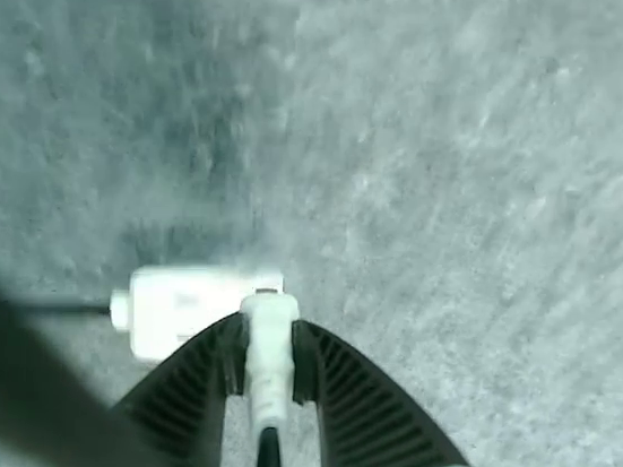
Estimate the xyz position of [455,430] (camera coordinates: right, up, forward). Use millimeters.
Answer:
(54, -74, 191)

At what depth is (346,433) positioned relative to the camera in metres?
0.092

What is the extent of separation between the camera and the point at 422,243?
18.0 centimetres

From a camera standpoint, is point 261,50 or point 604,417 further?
point 604,417

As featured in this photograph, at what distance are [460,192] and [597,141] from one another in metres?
0.050

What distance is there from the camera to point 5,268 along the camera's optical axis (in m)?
0.178

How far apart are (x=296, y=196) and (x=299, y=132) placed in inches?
0.85

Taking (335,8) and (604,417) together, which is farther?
(604,417)

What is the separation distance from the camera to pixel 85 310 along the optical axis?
18.1cm

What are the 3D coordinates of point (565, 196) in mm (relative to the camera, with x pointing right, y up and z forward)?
(89, 13, 179)

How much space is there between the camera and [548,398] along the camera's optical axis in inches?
7.46

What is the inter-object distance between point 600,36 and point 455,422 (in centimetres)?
14.4

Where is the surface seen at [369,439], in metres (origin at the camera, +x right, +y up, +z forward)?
(0.010, -0.036, 0.090)

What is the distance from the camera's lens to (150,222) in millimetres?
177

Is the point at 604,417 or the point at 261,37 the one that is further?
the point at 604,417

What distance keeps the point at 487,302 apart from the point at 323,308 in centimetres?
5.9

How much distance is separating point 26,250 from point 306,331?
0.113m

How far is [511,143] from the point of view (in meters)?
0.176

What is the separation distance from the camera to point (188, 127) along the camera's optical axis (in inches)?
6.76

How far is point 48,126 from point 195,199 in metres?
0.054

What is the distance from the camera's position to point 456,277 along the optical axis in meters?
0.182
